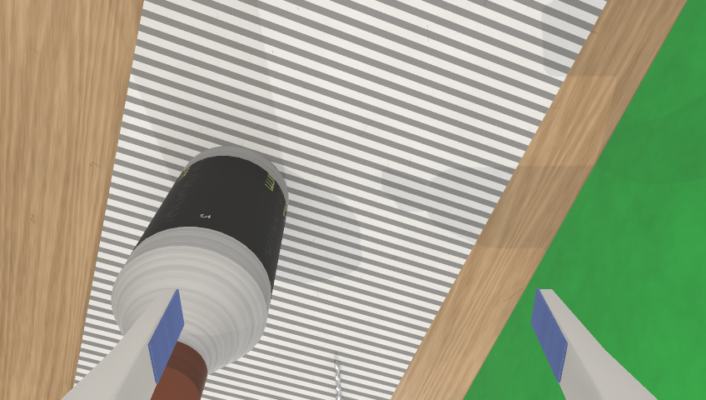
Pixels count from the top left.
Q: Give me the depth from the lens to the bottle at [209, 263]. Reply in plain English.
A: Depth: 22.3 centimetres.
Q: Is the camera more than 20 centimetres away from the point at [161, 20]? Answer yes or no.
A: Yes.
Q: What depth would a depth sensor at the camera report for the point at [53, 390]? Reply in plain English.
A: Roughly 41.1 centimetres.
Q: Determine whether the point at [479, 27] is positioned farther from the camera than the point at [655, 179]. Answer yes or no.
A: No.
